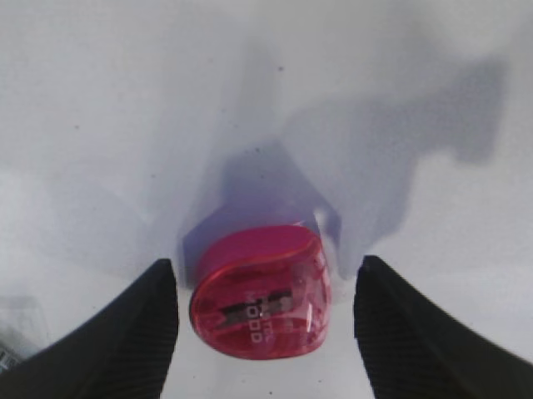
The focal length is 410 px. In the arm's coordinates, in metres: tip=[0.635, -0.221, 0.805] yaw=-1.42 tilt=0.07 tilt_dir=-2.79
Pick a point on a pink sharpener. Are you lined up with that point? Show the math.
Pink sharpener: at (259, 302)
Where the gripper would land: (264, 269)
Gap right in the image ~ -0.002 m
Gap up in the image ~ -0.004 m
Image right, in the arm's axes = (cos(yaw), sin(yaw)) = (cos(-1.42), sin(-1.42)) = (0.150, -0.989)
Image up, in the arm's axes = (-sin(yaw), cos(yaw)) = (0.989, 0.150)
Move = gap right * image right + gap up * image up = -0.002 * (0.150, -0.989) + (-0.004) * (0.989, 0.150) = (-0.004, 0.001) m
New position = tip + move = (0.635, -0.221) + (-0.004, 0.001) = (0.631, -0.220) m
Distance to move = sqrt((-0.004)**2 + 0.001**2) = 0.004 m
Lined up (within 0.02 m)? 0.004 < 0.02, so yes
